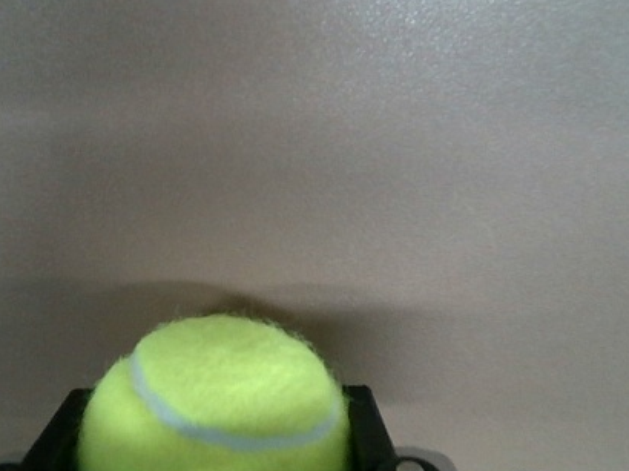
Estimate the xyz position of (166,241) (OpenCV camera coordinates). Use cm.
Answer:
(-3.9, 0.2, 15.4)

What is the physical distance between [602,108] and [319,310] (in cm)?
8.9

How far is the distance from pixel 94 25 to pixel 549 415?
169mm

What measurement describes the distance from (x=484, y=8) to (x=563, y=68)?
2.6 centimetres

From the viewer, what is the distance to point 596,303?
0.175 m

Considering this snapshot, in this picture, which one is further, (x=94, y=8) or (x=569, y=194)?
(x=569, y=194)

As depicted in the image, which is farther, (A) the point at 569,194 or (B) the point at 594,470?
(B) the point at 594,470

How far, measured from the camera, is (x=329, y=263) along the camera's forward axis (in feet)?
0.529

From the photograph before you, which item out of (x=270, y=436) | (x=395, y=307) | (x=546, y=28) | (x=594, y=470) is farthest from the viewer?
(x=594, y=470)

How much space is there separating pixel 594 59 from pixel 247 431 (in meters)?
0.120

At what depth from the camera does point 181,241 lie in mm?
154

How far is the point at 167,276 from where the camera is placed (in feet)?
0.517

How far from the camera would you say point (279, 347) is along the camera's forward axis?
13.8cm

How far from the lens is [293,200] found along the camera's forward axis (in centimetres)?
15.4

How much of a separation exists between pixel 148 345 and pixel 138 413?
1.8 cm

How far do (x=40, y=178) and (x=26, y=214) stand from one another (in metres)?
0.011

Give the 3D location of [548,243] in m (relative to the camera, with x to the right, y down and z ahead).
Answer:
(0.063, 0.002, 0.167)

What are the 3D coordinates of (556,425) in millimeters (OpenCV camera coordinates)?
(72, 57, 190)

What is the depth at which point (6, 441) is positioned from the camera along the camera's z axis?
171mm

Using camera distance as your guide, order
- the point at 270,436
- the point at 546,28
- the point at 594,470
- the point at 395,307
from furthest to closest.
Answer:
the point at 594,470 > the point at 395,307 > the point at 546,28 > the point at 270,436

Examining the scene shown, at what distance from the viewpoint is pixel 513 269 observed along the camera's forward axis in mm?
168

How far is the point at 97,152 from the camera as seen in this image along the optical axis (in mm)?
143
